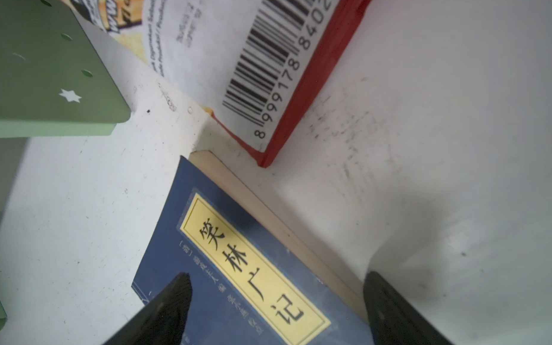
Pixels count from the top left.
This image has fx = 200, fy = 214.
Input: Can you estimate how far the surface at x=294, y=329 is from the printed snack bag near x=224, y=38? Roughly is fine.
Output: 0.12 metres
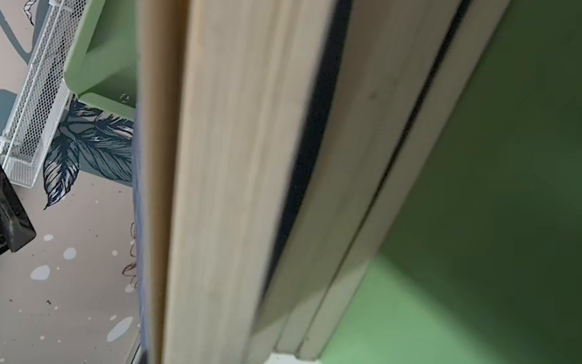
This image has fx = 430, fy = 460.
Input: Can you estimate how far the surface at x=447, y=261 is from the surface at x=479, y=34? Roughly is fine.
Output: 0.06 metres
